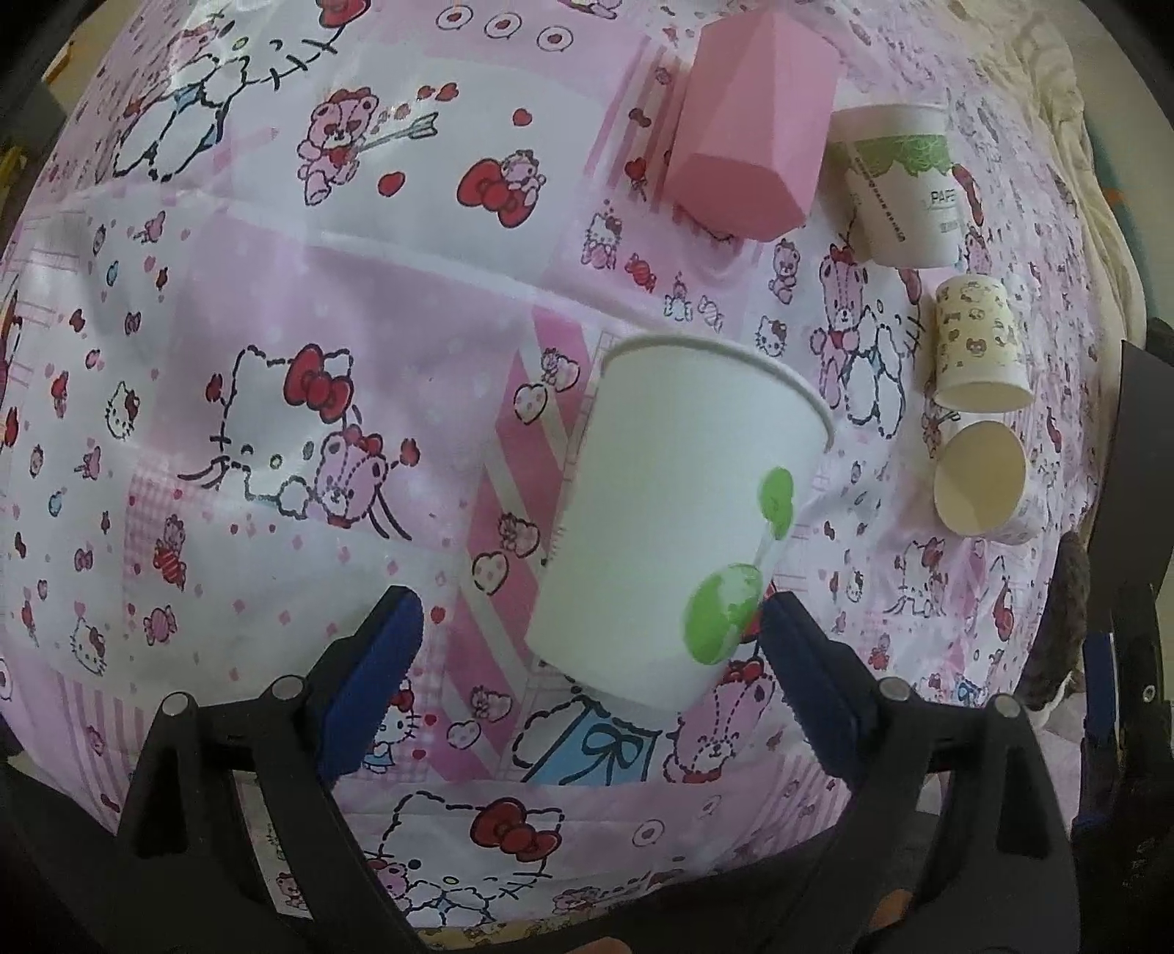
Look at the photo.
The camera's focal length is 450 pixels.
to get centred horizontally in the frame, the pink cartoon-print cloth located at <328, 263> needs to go right.
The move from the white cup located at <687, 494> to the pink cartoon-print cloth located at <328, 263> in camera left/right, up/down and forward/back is 10 cm left, 7 cm up and 2 cm forward.
